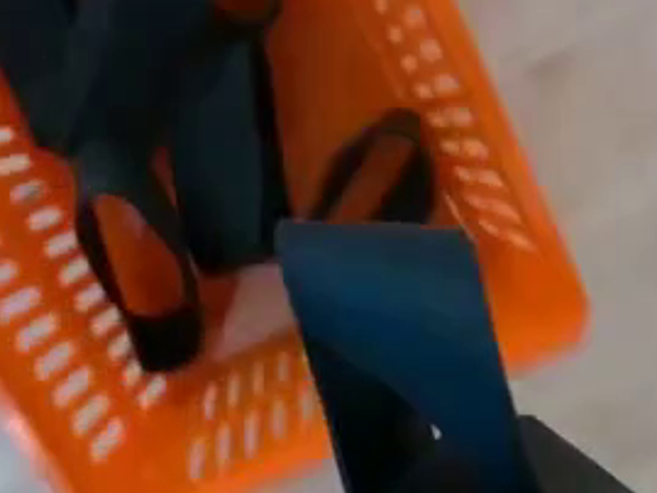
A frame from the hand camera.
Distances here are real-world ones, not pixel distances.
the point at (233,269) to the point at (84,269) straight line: 0.039 m.
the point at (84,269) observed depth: 0.199 m.
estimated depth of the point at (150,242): 0.179 m.
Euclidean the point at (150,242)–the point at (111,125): 0.026 m.
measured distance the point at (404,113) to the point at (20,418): 0.106 m.
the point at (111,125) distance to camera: 0.171 m.
